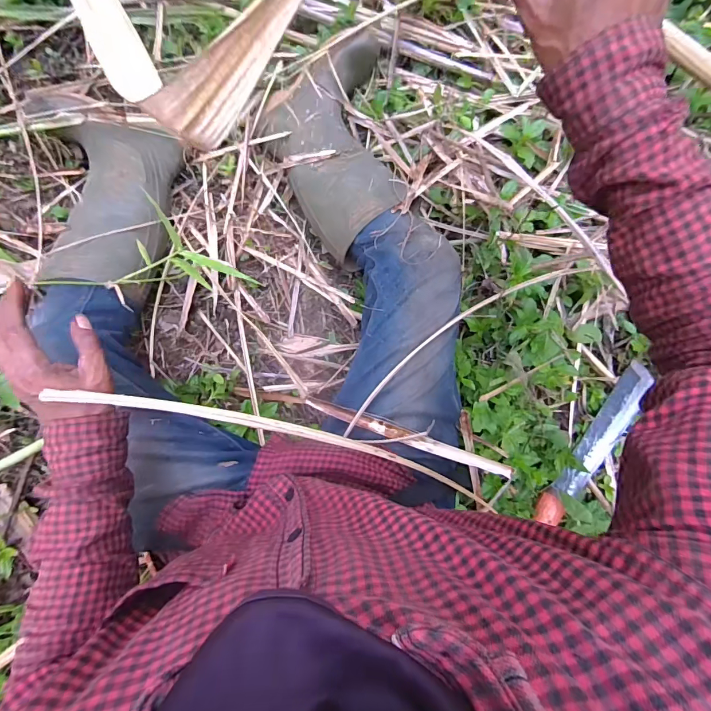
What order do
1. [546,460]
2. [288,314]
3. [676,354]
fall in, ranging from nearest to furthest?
[676,354], [546,460], [288,314]

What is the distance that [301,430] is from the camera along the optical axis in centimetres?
40.6

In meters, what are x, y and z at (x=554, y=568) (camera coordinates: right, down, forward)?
(0.104, 0.111, 0.209)

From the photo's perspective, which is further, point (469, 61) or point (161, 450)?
point (469, 61)

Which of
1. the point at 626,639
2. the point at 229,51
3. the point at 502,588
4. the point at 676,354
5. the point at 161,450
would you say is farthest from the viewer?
the point at 161,450

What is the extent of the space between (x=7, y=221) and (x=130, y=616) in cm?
77.2

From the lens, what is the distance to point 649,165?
10.00 inches

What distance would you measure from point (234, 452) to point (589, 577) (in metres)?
0.449

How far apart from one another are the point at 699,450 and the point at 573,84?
0.239 meters

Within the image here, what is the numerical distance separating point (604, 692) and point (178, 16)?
41.10 inches

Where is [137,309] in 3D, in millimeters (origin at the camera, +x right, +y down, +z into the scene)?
(-336, -70, 617)

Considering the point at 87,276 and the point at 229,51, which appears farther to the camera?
the point at 87,276

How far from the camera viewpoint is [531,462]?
566 mm

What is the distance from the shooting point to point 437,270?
0.498m

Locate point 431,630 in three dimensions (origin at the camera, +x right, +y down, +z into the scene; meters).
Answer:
(0.027, 0.099, 0.144)

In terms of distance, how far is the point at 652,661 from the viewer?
15.6 cm

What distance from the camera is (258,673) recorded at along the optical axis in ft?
0.474

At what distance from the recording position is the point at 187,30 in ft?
2.456

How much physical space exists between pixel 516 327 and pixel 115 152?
2.262ft

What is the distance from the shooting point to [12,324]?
325mm

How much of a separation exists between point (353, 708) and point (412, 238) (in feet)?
1.558

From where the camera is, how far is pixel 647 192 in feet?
0.863

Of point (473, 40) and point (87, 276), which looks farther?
point (473, 40)
